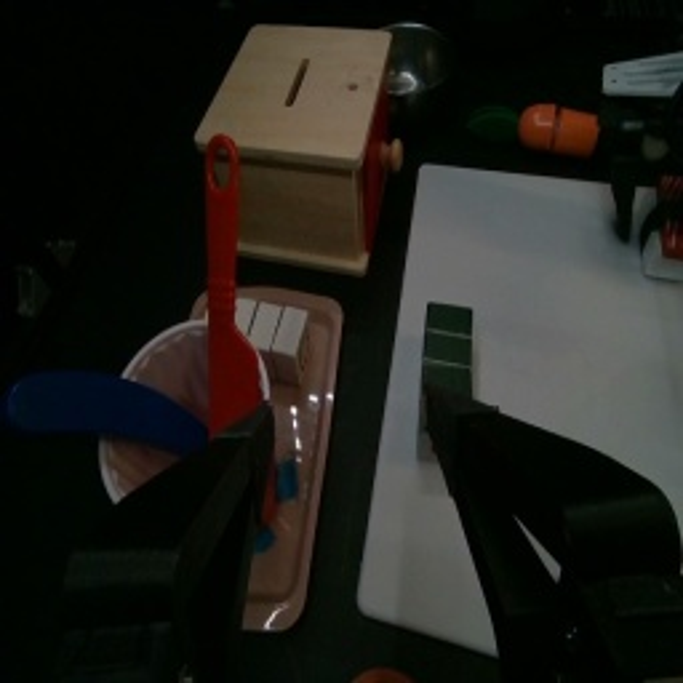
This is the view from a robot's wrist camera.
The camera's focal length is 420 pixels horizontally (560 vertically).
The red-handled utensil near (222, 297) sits 25.1 cm from the camera.
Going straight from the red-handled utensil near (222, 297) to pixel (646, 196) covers 43.6 cm.
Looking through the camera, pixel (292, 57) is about 40.4 cm away.
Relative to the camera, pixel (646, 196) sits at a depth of 42.9 cm.
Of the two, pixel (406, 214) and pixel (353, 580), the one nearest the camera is pixel (353, 580).
